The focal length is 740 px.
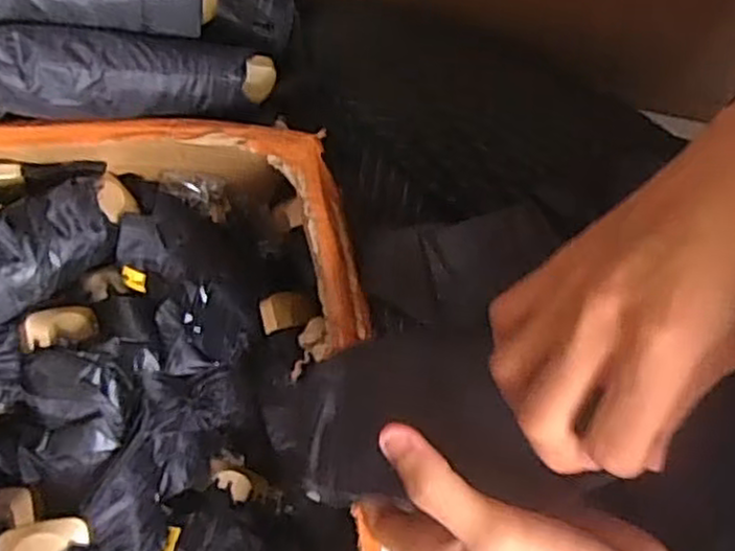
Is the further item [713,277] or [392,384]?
[392,384]

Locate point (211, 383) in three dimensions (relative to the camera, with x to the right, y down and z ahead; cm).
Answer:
(-10.8, 7.4, 52.0)

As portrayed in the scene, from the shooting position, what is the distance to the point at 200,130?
0.450 m

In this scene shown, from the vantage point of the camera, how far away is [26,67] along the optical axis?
402 millimetres

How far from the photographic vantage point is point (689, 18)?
0.485 metres

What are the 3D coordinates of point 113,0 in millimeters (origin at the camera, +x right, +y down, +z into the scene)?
(-148, -160, 428)

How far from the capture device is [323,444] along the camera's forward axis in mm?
337

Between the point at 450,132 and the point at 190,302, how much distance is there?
0.214 m

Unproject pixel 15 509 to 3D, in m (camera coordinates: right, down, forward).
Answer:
(-0.222, 0.147, 0.480)

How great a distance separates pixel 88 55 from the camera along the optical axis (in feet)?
1.368

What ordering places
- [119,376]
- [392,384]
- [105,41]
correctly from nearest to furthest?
[392,384] < [105,41] < [119,376]

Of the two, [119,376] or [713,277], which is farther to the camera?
[119,376]

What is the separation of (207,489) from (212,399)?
0.060m

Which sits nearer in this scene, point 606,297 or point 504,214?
point 606,297

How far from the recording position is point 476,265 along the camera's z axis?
0.485m

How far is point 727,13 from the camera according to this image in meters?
0.470

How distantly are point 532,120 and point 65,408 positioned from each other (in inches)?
14.27

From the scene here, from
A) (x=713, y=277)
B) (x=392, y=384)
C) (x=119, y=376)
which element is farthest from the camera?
(x=119, y=376)

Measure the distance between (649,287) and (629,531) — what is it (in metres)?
0.114

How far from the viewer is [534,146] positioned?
511mm

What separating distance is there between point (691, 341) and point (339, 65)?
0.362 metres

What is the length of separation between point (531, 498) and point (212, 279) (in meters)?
0.280

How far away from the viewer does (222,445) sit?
567 millimetres
